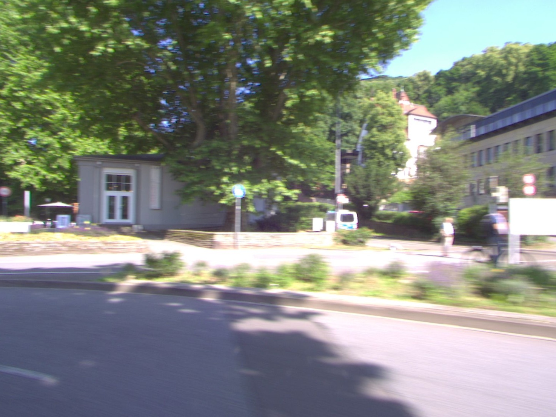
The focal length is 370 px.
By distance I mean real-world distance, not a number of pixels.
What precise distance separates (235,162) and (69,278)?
48.8ft

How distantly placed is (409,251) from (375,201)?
78.4ft

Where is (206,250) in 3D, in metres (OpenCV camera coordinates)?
(-3.24, 1.82, 17.00)

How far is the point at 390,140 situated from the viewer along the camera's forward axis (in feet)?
226

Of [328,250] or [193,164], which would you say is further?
[193,164]

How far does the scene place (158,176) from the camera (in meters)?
27.9

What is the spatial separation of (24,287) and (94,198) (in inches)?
793

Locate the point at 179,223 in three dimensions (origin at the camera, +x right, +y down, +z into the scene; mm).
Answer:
(-7470, 1088, 28424)

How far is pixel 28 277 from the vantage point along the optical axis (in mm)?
8629

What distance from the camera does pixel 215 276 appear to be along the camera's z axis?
310 inches

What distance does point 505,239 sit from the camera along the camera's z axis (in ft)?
32.1

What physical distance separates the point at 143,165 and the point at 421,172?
2202 centimetres

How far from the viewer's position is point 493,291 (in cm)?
658

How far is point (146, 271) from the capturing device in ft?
31.9

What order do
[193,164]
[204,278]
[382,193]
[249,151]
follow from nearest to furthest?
[204,278], [249,151], [193,164], [382,193]

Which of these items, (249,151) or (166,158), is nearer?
(249,151)

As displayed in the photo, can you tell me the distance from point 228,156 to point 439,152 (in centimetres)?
1852

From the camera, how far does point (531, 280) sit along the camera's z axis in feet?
23.2

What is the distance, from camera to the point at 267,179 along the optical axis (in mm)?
23557

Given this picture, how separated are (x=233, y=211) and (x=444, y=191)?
18.2m

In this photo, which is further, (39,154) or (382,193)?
(39,154)

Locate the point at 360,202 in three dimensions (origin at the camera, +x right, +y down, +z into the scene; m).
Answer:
(9.35, -0.65, 41.50)

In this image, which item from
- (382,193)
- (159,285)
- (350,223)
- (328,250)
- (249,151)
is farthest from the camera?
(382,193)
